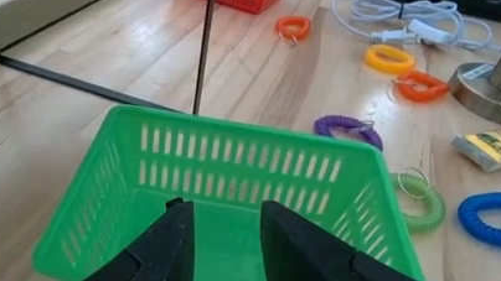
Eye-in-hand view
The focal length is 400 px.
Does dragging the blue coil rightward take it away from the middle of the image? yes
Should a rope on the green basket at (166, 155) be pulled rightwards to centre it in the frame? yes
